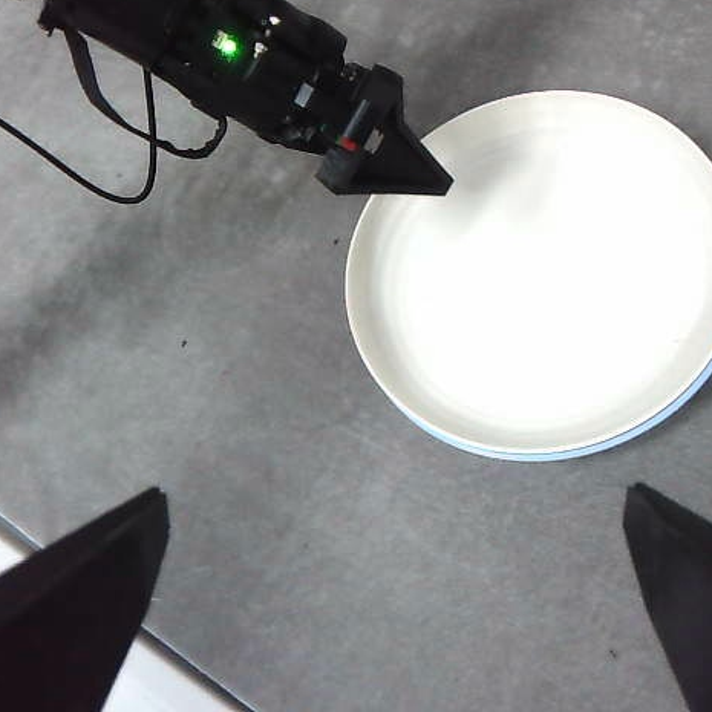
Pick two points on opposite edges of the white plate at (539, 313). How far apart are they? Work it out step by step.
Physical size ≈ 20.3 cm
Opposite edges: (417, 424), (681, 132)
Apparent size = √((681 − 417)² + (424 − 132)²) = 394 px
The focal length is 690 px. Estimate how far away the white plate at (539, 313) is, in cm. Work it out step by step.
Depth = focal length × physical size ÷ apparent size = 690 × 20.3 ÷ 394 = 35.6 cm
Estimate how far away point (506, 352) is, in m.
0.374
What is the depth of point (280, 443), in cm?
40.3
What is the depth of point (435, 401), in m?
0.370
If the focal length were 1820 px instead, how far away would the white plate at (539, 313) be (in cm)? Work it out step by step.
Depth = focal length × physical size ÷ apparent size = 1820 × 20.3 ÷ 394 = 93.8 cm
